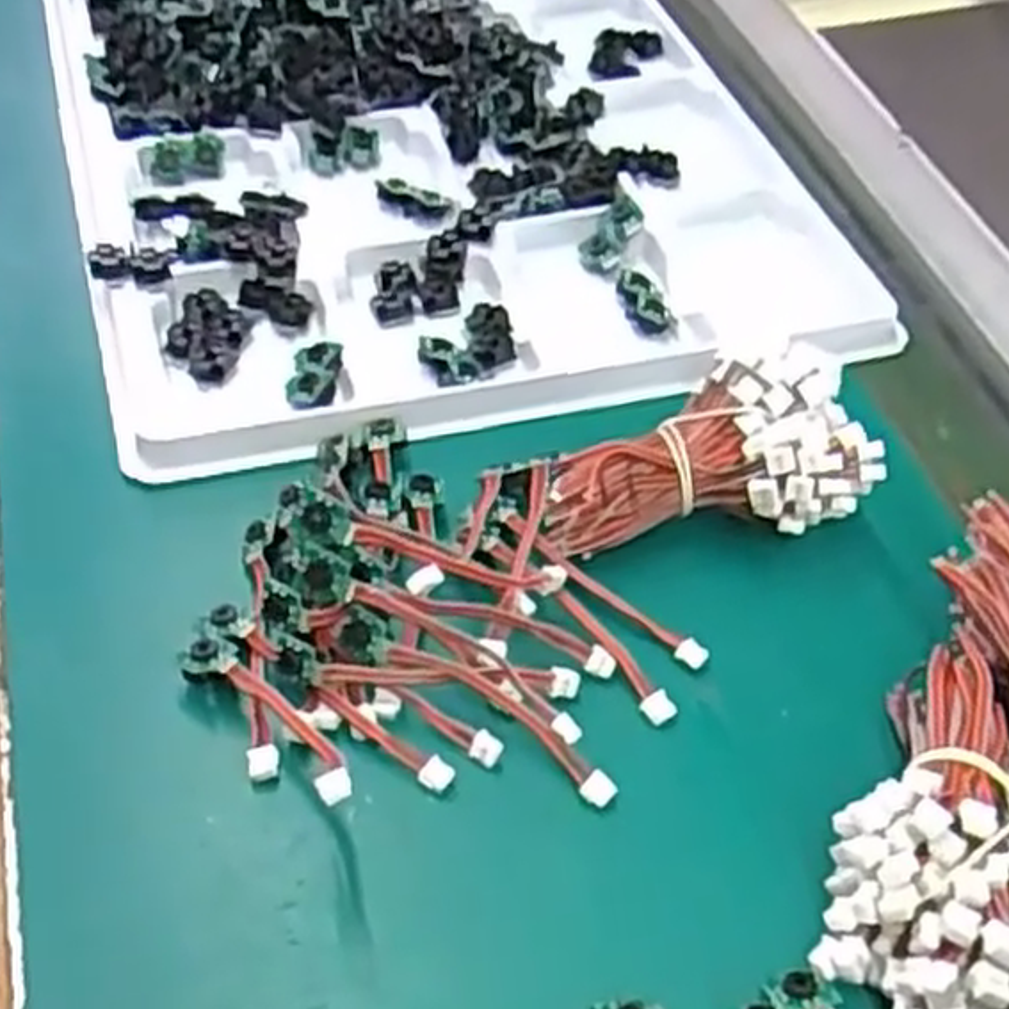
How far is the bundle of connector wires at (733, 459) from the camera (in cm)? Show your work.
Opposite edges: (548, 482), (883, 446)
Actual size ≈ 10.6 cm
Size in pixels = √((883 - 548)² + (482 - 446)²) = 337 px
Focal length ≈ 1290 px
Depth = focal length × actual size / size in pixels = 1290 × 10.6 / 337 = 40.6 cm
